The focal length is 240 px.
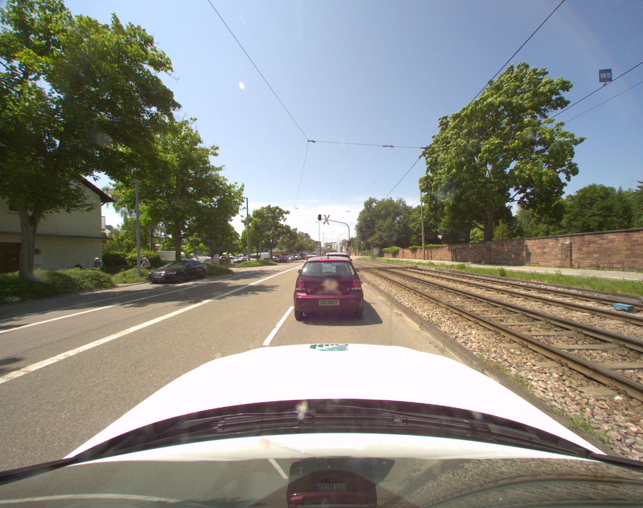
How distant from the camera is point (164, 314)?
6213mm

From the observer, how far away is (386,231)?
222ft

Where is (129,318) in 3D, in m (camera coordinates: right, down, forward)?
(-4.91, 1.63, 5.99)

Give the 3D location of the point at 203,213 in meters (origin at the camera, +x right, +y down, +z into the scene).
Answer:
(-10.15, -3.17, 19.95)

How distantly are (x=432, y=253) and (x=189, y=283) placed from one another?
30.9 metres

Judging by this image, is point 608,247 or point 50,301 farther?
point 608,247

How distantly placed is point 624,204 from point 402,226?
46.8m

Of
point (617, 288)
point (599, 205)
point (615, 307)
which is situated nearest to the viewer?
point (615, 307)

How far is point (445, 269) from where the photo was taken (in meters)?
18.1

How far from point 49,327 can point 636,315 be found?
41.7 feet

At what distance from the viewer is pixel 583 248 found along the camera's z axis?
13.9 meters

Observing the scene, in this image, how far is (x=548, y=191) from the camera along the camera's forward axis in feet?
65.5

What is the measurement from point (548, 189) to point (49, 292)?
1293 inches

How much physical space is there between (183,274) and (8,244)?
10.5m

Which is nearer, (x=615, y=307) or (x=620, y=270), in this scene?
(x=615, y=307)

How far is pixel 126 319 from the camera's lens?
5933 millimetres

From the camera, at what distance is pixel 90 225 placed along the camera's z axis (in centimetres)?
1931

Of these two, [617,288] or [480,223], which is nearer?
[617,288]

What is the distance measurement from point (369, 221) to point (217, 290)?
64.4 metres

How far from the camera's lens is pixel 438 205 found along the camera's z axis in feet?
87.6

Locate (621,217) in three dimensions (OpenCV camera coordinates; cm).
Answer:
(6384, -745, 5198)

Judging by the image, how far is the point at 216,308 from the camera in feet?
22.5

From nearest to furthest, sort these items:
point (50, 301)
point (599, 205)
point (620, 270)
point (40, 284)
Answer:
point (50, 301) < point (40, 284) < point (620, 270) < point (599, 205)
